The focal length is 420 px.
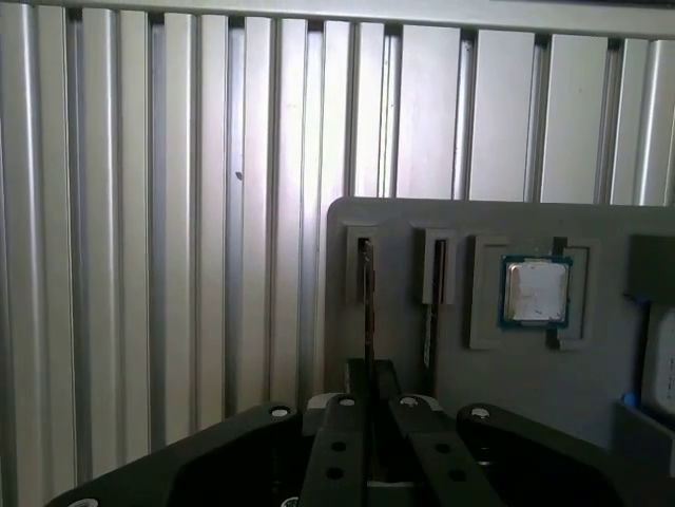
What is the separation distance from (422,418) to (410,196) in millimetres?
133

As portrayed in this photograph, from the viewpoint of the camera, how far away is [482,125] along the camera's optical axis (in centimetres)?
21.6

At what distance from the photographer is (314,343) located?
0.730ft

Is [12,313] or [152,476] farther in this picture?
[12,313]

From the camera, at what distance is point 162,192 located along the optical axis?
214 mm

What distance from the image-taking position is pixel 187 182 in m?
0.21

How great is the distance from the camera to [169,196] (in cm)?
21.4

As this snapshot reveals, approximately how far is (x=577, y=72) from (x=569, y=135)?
0.03 m

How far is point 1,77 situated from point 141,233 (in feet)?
0.33

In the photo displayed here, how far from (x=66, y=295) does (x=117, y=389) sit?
0.185 feet

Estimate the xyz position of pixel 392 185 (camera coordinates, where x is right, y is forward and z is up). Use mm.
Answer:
(28, 217, 38)

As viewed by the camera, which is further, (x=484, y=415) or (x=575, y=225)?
(x=575, y=225)

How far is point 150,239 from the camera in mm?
216

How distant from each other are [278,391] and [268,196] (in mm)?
104

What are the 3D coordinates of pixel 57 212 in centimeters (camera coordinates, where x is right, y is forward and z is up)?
(-14.4, 21.2, 2.3)

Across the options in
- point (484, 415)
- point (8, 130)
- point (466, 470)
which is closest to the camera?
point (466, 470)

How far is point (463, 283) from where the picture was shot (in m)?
0.21

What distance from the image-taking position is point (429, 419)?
10.7cm

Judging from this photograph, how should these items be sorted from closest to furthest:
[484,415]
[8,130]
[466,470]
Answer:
[466,470], [484,415], [8,130]

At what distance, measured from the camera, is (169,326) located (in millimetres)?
220

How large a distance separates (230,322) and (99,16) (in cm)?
16.6

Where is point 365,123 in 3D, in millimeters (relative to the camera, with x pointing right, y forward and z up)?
(14, 214, 70)

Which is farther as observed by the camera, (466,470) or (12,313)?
(12,313)
